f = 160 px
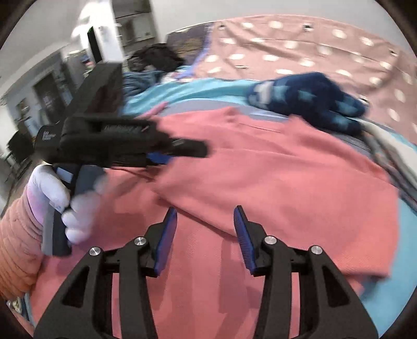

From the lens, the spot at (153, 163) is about 8.3 in away.
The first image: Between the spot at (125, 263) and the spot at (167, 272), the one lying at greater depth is the spot at (167, 272).
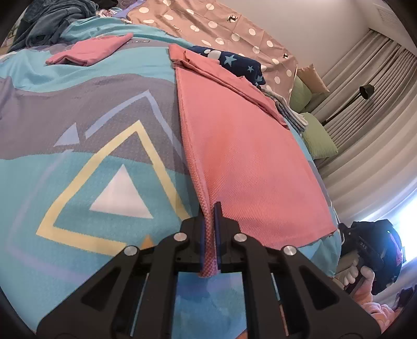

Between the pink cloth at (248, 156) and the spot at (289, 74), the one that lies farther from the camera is the spot at (289, 74).
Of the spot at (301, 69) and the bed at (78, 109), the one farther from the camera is the spot at (301, 69).
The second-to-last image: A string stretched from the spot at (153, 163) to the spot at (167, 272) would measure 5.6 in.
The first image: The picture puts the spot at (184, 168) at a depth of 7.9 in.
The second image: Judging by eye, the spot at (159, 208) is 4.5 in from the camera.
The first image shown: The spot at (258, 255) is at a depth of 2.7 in.
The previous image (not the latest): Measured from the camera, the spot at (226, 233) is 5.5 in away.
